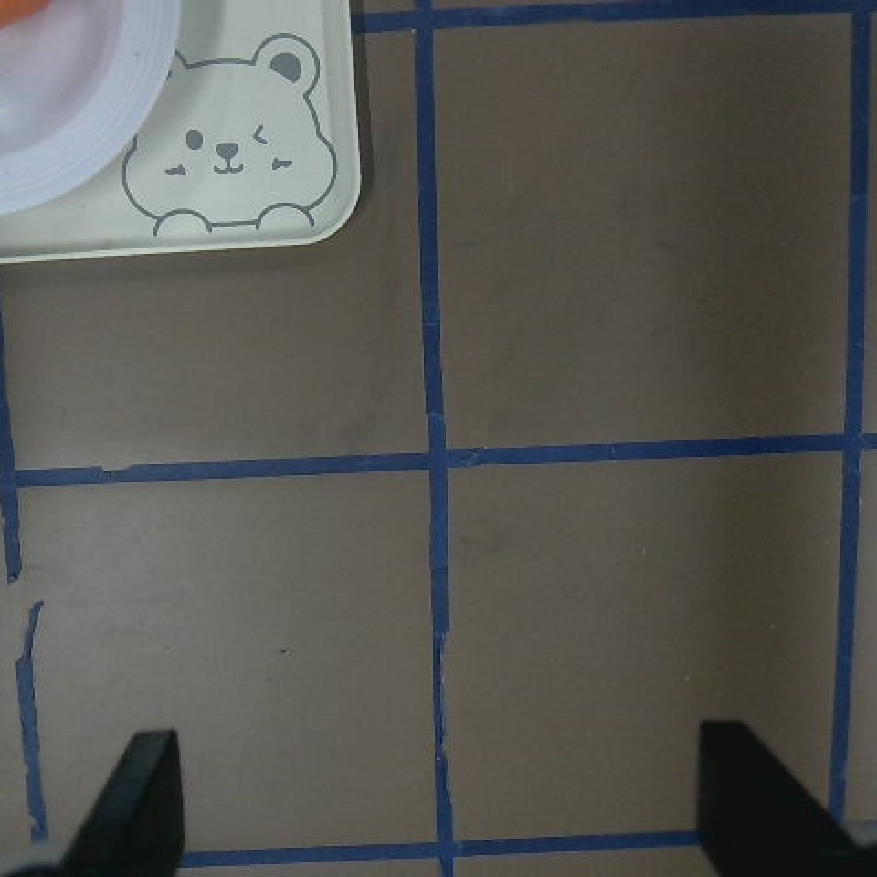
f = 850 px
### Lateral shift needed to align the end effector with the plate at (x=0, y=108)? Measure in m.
left by 0.211

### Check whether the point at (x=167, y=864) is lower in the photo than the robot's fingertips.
yes

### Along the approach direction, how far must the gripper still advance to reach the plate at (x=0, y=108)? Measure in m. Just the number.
0.317

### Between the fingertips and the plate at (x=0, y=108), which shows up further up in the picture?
the plate at (x=0, y=108)

